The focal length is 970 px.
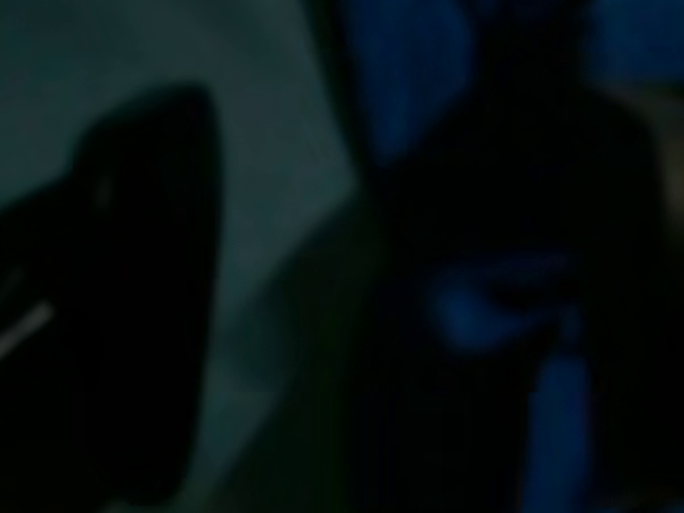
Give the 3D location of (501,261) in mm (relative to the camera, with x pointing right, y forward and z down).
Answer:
(25, 150, 1)

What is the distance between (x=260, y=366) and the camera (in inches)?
6.20

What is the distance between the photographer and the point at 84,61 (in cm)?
15.2

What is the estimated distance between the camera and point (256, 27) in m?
0.154

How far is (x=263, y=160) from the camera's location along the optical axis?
155mm

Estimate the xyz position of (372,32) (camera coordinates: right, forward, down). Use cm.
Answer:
(0.5, 15.4, -3.6)

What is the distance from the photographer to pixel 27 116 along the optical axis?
0.151 meters

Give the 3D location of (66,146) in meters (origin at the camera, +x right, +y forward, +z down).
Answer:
(-0.041, 0.152, -0.017)

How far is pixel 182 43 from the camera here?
153 mm

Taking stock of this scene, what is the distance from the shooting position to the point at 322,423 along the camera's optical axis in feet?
0.523

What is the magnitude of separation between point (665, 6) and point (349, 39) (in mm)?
50

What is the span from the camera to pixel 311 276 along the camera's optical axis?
0.517 feet

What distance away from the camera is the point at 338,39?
0.155m
